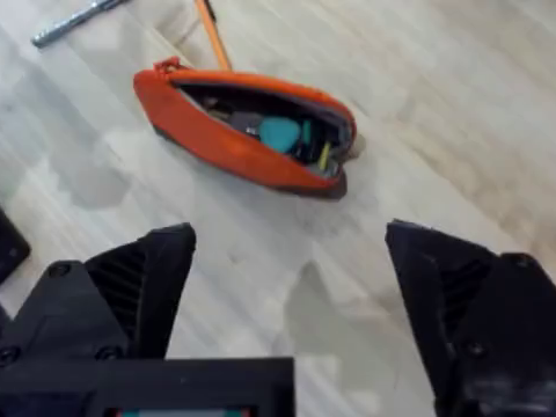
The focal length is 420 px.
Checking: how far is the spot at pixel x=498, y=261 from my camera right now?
About 13.7 centimeters.
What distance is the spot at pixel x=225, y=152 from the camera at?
About 40.1 centimeters.
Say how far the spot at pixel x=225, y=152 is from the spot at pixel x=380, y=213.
About 16.6 centimeters.
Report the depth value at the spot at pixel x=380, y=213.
About 42.6 centimeters.
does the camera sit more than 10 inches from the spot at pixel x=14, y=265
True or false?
True.
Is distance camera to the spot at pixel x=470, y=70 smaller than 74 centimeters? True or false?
True.
